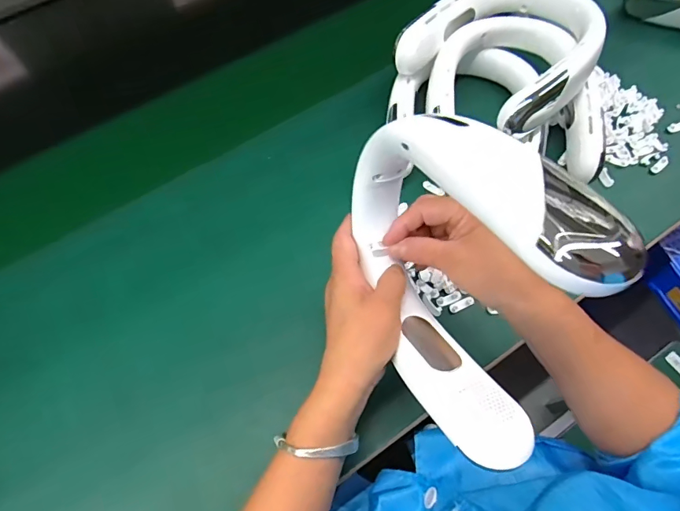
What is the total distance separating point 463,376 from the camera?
0.310 meters

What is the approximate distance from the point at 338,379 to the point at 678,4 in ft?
2.149

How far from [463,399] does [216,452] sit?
265 mm

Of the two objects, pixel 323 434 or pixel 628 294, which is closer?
pixel 323 434

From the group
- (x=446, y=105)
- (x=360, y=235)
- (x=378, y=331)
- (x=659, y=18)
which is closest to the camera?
(x=378, y=331)

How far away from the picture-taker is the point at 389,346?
1.073 ft

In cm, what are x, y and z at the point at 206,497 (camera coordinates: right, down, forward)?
(-12.3, 22.5, 42.0)

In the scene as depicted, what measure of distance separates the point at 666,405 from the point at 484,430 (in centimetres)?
17.5

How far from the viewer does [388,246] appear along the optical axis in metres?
0.363

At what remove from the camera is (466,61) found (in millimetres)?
570

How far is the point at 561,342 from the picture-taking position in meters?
0.338

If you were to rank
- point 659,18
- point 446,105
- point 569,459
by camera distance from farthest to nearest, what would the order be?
point 659,18 > point 446,105 > point 569,459

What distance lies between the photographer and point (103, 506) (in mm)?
420

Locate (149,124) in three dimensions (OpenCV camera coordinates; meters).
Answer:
(-0.263, -0.182, 0.649)

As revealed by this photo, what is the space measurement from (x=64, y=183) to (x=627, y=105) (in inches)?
28.80

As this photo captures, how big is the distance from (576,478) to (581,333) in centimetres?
10.5

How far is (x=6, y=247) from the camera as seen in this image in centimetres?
55.7

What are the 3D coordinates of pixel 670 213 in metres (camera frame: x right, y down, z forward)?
(0.410, -0.052, 0.524)

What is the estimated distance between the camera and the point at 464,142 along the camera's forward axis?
226 millimetres

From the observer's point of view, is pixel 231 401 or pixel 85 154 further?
pixel 85 154

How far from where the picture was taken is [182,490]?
1.392ft

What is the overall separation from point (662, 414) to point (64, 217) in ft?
2.233

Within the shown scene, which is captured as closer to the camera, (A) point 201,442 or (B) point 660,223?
(A) point 201,442
